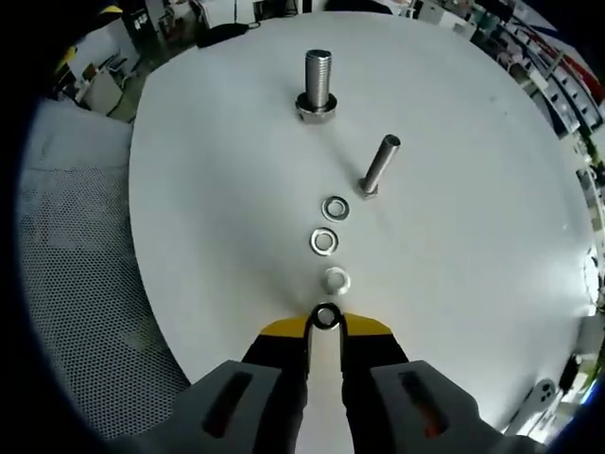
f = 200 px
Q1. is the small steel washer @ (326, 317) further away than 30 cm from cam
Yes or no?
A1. No

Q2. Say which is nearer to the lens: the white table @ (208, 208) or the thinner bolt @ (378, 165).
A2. The thinner bolt

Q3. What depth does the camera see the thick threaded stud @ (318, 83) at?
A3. Roughly 12.5 cm

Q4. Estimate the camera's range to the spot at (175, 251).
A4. Roughly 13.2 cm

